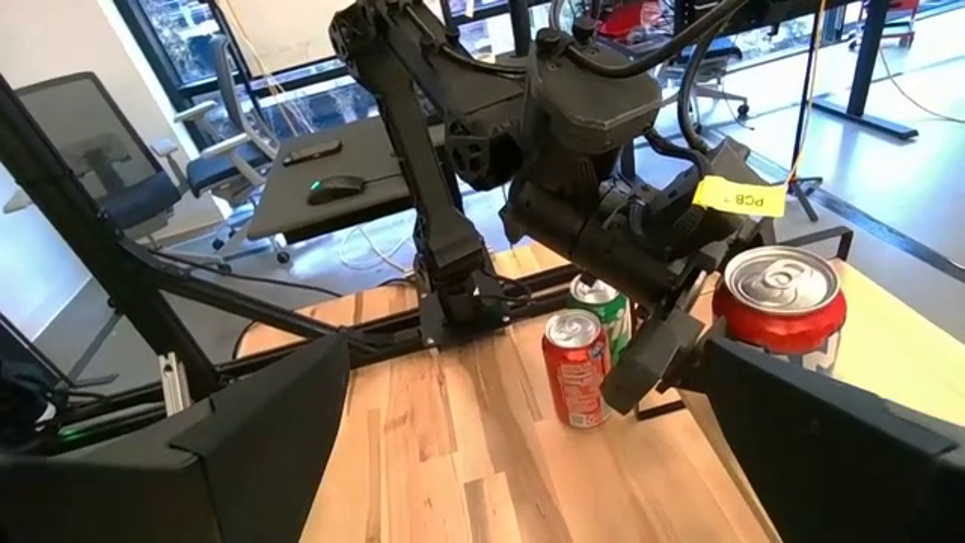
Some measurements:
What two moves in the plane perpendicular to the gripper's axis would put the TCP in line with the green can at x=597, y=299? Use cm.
Right by 9.7cm, down by 14.7cm.
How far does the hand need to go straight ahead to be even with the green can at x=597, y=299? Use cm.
Approximately 36.3cm.
